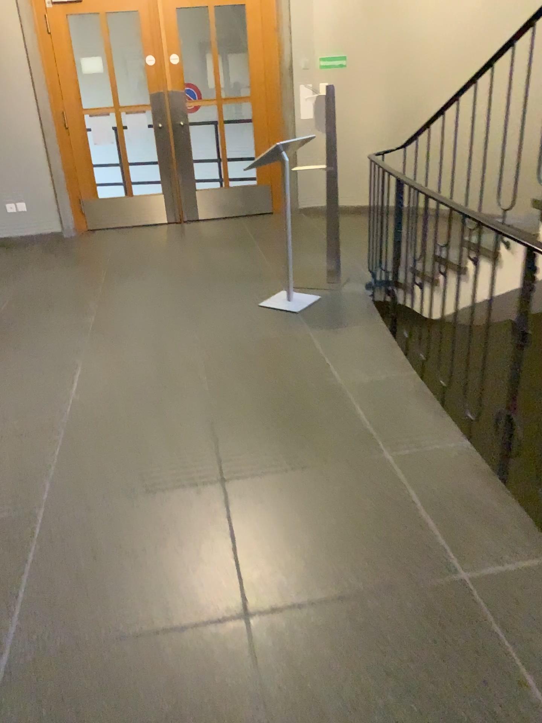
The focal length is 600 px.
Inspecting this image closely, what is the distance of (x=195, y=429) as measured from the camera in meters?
2.76

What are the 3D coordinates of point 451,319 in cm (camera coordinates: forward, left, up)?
(271, -81, 15)

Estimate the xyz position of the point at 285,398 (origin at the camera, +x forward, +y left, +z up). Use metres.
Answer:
(2.97, -0.08, -0.22)

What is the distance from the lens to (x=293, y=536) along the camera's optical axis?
82.3 inches

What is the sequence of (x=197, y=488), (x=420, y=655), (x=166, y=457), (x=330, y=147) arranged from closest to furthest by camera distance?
(x=420, y=655) → (x=197, y=488) → (x=166, y=457) → (x=330, y=147)

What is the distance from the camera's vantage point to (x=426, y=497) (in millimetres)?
2230

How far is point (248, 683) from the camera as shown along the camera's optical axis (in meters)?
1.58

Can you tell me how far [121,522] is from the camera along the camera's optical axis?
7.23 feet

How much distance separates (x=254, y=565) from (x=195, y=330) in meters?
2.08

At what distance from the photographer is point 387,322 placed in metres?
3.70

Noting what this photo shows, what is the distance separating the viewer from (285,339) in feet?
11.9

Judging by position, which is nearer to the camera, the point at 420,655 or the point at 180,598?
the point at 420,655

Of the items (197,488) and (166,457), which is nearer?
(197,488)

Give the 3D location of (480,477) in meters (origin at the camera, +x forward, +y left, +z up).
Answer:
(2.32, -0.81, -0.47)

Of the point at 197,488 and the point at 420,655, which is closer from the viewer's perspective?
the point at 420,655

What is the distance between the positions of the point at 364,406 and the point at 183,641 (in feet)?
4.73

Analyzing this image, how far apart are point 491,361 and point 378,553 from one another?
90 centimetres

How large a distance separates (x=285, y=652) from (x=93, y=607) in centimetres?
62

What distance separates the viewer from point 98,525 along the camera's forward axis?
7.21 ft

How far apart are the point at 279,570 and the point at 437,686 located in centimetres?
59

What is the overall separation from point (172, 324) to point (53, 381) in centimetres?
91

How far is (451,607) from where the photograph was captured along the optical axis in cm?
177

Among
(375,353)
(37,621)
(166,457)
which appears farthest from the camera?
(375,353)
